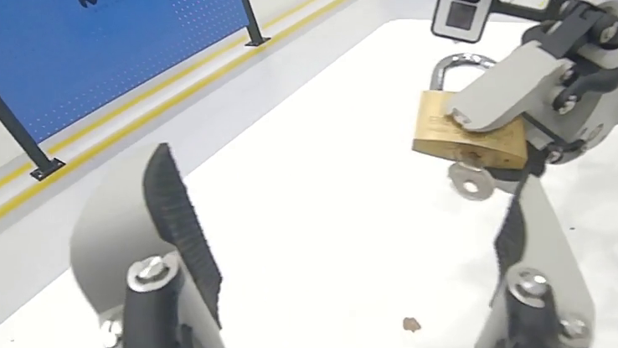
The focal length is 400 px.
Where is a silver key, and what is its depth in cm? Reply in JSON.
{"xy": [473, 180], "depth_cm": 16.0}
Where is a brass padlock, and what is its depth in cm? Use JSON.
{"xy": [469, 134], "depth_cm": 15.9}
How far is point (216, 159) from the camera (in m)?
0.53
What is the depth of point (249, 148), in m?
0.53
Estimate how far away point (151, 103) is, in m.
2.20
